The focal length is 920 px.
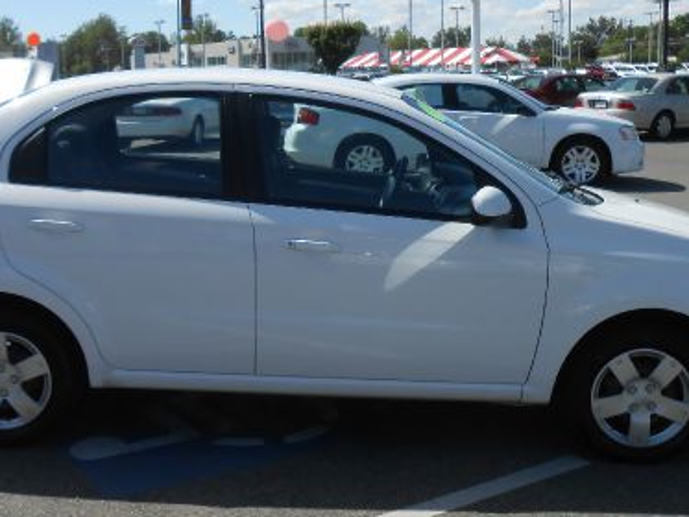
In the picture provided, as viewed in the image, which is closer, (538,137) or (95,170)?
(95,170)

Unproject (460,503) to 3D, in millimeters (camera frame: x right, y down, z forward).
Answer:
(442, 936, 3642)

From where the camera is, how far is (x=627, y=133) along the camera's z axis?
496 inches

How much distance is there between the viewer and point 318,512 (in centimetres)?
353

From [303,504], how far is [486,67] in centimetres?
6032

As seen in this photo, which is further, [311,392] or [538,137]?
[538,137]

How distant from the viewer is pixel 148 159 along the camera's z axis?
3796 mm

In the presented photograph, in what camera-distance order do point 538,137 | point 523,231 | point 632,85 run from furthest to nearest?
point 632,85 > point 538,137 > point 523,231

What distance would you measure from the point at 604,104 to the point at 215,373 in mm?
16808

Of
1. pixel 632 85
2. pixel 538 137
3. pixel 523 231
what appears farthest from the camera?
pixel 632 85

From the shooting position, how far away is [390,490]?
3.73 metres

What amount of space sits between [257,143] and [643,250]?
1.63m

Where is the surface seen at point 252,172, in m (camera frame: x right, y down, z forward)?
(-0.38, -0.36, 3.77)

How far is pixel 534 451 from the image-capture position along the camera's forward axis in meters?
4.13

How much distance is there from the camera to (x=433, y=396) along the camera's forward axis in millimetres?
3884

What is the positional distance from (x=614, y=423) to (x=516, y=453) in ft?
1.41

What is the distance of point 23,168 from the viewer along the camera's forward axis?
12.3ft

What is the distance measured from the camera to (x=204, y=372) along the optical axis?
12.6ft

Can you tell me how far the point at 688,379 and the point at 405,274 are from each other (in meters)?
1.26

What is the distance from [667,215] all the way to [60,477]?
2846 millimetres

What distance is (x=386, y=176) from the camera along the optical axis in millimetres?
3941

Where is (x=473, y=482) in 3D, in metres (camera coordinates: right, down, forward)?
(0.52, 0.90, 3.82)
